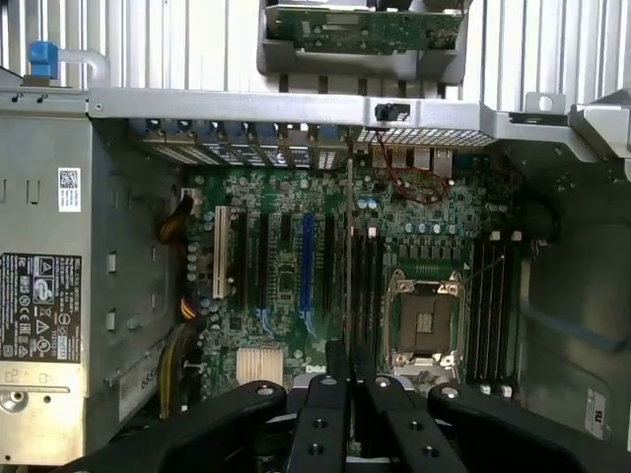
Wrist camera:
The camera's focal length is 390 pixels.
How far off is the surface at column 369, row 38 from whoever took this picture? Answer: Estimated at 33.8 centimeters.
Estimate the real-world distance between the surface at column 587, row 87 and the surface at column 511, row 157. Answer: It's about 16.7 centimeters.
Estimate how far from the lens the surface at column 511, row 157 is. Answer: It's 30.3 centimeters away.
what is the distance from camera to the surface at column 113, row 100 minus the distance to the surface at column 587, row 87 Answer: Estimated -16.6 centimeters.
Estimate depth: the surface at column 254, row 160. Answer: It's roughly 32.9 centimeters from the lens.
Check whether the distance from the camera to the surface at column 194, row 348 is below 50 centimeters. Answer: Yep.
